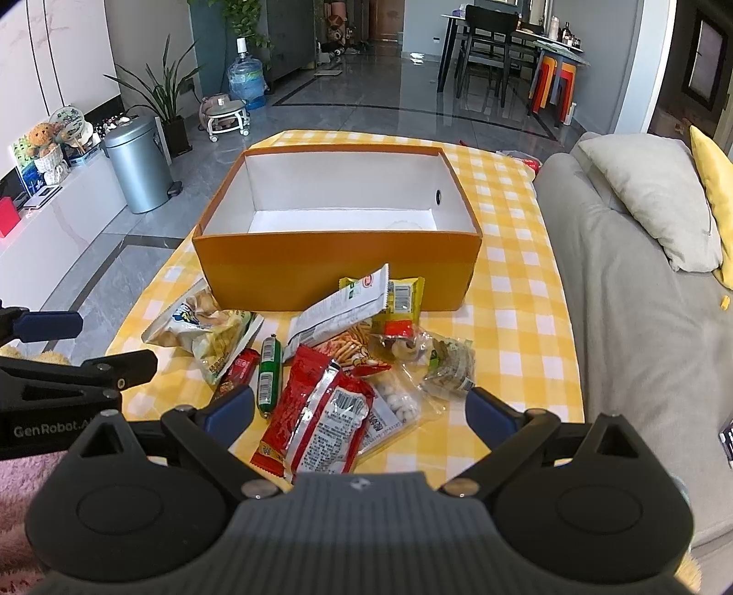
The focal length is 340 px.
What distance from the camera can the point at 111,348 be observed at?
36.3 centimetres

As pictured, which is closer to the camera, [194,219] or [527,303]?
[527,303]

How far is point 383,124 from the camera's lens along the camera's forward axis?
6.213ft

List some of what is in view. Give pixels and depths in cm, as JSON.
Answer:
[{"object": "green sausage", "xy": [269, 371], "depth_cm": 32.9}, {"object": "chip bag", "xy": [206, 325], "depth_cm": 32.9}, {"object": "white pack", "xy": [339, 307], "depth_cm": 33.5}, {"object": "open orange box", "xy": [339, 270], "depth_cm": 35.3}, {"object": "grey sofa", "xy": [642, 321], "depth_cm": 43.9}]

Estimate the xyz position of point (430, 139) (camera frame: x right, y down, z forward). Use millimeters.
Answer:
(388, -962, 1757)

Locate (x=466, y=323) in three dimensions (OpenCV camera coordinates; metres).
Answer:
(0.124, 0.017, 0.396)

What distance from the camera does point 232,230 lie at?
42.6 cm

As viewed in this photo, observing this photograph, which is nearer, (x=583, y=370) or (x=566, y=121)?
(x=583, y=370)

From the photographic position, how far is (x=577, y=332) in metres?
0.583

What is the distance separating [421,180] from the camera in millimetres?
497

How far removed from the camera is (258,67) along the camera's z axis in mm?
1951

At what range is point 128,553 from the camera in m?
0.033

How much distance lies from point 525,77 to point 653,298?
4378mm

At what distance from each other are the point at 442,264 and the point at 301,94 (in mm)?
2732

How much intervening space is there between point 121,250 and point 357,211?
1.130 m

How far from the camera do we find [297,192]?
51.0 centimetres

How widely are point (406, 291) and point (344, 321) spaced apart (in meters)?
0.084

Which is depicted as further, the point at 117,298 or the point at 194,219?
the point at 194,219
